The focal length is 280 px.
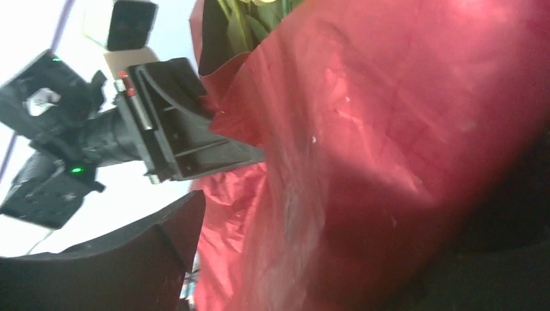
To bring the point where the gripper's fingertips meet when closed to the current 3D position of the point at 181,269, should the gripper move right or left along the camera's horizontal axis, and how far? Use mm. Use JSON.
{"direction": "left", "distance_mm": 29}

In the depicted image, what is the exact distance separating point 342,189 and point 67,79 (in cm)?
26.9

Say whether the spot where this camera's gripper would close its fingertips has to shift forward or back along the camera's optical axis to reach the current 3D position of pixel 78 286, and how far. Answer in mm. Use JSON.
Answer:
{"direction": "back", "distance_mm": 95}

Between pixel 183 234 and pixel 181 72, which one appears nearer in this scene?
pixel 183 234

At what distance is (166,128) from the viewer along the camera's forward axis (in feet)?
0.761

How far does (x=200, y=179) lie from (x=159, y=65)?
0.354 ft

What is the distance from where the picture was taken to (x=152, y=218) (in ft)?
0.332

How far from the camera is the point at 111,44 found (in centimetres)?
22.1

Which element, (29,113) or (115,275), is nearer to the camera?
(115,275)

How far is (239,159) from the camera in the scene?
0.232m

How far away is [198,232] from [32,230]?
0.266m

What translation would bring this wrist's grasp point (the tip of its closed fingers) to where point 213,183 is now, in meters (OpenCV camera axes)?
(-0.049, 0.006, 0.111)

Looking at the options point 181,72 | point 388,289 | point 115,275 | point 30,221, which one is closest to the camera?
point 115,275

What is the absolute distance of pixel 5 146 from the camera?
0.555 metres

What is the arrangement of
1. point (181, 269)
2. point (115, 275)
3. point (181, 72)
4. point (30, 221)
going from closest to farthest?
1. point (115, 275)
2. point (181, 269)
3. point (181, 72)
4. point (30, 221)

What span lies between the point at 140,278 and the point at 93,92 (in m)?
0.248

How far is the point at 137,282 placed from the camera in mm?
76

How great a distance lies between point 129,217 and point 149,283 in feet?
2.474

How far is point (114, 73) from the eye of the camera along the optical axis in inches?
8.73

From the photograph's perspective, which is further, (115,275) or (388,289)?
(388,289)

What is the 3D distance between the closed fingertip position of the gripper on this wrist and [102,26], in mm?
185

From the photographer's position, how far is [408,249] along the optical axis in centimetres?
7.7

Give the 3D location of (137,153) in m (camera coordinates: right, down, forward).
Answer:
(-0.128, -0.005, 0.258)

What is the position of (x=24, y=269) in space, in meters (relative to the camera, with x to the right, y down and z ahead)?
(-0.040, 0.017, 0.044)

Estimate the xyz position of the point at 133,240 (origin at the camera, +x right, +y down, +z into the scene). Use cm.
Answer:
(-4.1, 2.3, 8.0)

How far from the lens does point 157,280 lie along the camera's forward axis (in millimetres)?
89
